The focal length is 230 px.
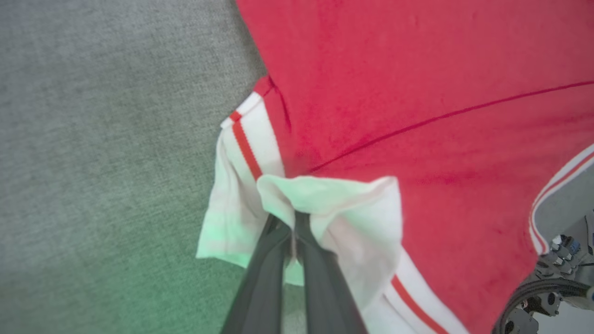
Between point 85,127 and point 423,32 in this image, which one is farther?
point 423,32

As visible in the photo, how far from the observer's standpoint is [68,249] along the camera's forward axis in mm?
83

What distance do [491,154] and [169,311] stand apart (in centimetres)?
19.7

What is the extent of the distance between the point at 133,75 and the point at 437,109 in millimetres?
153

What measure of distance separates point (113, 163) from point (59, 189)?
0.85 inches

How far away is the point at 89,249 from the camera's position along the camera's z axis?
8.5cm

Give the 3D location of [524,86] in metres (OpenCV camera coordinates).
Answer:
(0.160, -0.053, 0.151)

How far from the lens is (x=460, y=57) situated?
5.31 inches

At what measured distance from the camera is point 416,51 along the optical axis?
125mm

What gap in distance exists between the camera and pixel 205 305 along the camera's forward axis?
9.6cm

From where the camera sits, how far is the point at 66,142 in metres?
0.082

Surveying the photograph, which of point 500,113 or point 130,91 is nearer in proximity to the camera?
point 130,91

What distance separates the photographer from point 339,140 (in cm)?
10.9

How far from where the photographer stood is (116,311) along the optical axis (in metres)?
0.088

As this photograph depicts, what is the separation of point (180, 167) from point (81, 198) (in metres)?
0.038

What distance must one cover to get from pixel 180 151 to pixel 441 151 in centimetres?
13.8

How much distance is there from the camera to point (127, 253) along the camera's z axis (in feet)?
0.288

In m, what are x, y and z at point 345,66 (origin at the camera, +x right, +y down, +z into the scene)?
(0.024, -0.046, 0.111)

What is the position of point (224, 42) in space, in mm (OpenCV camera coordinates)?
(-31, -51, 96)

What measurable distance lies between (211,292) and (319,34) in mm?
125

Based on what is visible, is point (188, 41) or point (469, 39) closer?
point (188, 41)
